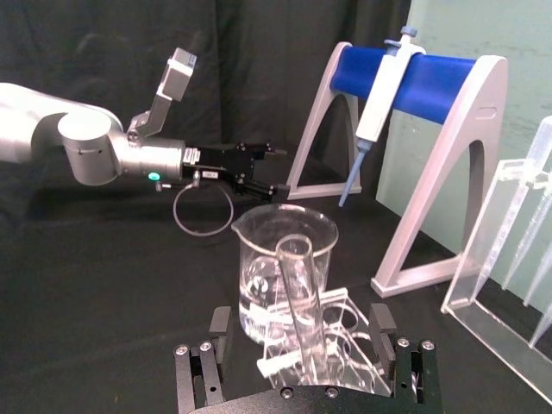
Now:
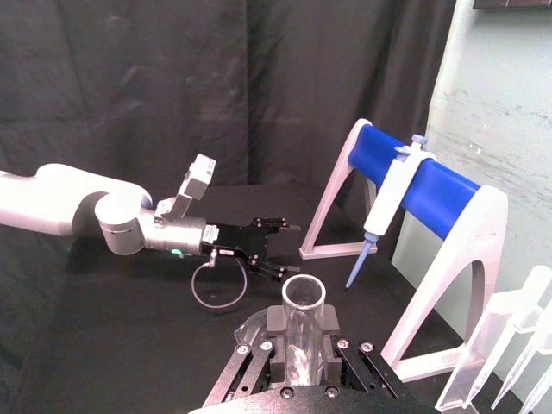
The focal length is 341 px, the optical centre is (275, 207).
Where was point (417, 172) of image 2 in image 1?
[407, 67]
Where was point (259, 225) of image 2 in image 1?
[243, 149]
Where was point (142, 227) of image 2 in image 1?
[114, 147]
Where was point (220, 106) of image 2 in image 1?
hidden
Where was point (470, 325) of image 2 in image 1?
[467, 226]
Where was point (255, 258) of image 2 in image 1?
[242, 177]
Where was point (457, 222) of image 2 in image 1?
[457, 97]
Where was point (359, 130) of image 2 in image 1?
[340, 53]
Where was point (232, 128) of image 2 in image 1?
[202, 80]
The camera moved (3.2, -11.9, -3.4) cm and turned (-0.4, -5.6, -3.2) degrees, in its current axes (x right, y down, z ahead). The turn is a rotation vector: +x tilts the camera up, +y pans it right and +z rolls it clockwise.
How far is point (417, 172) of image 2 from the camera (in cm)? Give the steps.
Same point in image 1: (407, 67)
Lens distortion: small
Without the rotation = (407, 67) rotated by (0.4, 5.6, 3.2) degrees = (456, 67)
Parallax in y = 67 - 172 = -105 px
Pixels from centre = 67 - 207 = -140 px
Depth = (focal length * move down - pixels from centre * move ahead) / parallax = (341 * (-11.9) - (-140) * (-3.4)) / (-105) = (-4057.9 - 476) / (-105) = -4533.9 / (-105) = 43.2 cm
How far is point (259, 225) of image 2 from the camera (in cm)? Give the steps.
Same point in image 1: (243, 149)
Lens distortion: small
Without the rotation = (243, 149) rotated by (0.4, 5.6, 3.2) degrees = (280, 146)
Parallax in y = 146 - 225 = -79 px
Pixels from centre = 146 - 207 = -61 px
Depth = (focal length * move down - pixels from centre * move ahead) / parallax = (341 * (-11.9) - (-61) * (-3.4)) / (-79) = (-4057.9 - 207.4) / (-79) = -4265.3 / (-79) = 54.0 cm
